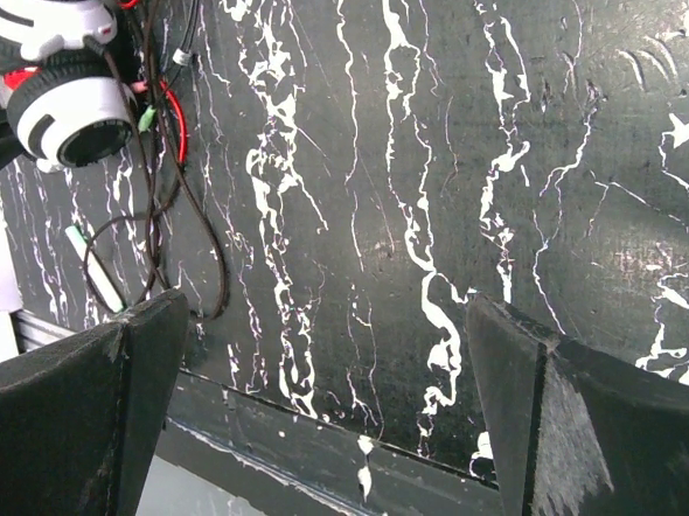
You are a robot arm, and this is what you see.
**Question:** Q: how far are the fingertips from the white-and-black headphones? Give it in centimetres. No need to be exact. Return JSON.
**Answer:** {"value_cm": 37}

